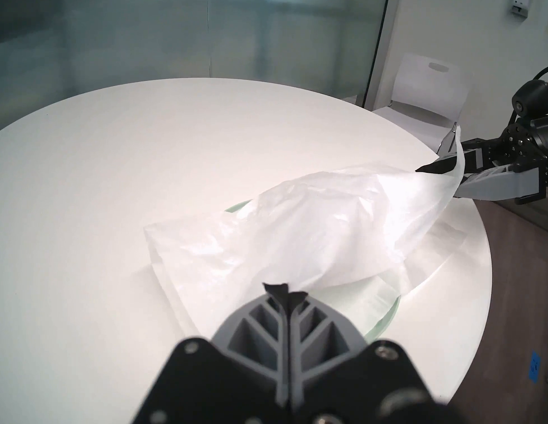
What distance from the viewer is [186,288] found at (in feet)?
0.66

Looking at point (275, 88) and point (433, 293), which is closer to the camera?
point (433, 293)

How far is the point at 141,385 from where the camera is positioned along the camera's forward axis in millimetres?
170

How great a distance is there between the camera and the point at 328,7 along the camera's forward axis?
49.91 inches

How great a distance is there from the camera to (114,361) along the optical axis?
18.0 cm

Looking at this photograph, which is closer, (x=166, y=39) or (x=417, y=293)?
(x=417, y=293)

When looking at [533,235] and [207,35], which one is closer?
[207,35]

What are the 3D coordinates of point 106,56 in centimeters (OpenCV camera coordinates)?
(-49.6, -46.0, 73.7)

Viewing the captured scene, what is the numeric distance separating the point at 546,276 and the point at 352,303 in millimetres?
1944

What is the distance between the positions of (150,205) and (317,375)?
0.988 ft

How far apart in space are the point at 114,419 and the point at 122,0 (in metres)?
0.96

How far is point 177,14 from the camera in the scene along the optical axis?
801 millimetres

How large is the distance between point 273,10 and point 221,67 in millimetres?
337

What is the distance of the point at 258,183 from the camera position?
1.215ft

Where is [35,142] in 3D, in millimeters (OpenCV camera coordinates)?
(-434, -129, 439)

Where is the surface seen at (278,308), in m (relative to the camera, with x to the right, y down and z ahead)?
(0.002, 0.040, 0.111)

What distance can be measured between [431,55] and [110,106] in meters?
2.02

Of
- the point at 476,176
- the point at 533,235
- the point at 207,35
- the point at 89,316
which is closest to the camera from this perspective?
the point at 89,316

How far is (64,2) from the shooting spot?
1.881 ft

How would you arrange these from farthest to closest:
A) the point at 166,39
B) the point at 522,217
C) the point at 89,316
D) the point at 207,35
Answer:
the point at 522,217
the point at 207,35
the point at 166,39
the point at 89,316

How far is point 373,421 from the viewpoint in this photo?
5.0 cm

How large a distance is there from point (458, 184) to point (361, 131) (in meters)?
0.34

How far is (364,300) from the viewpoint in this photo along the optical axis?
8.59 inches
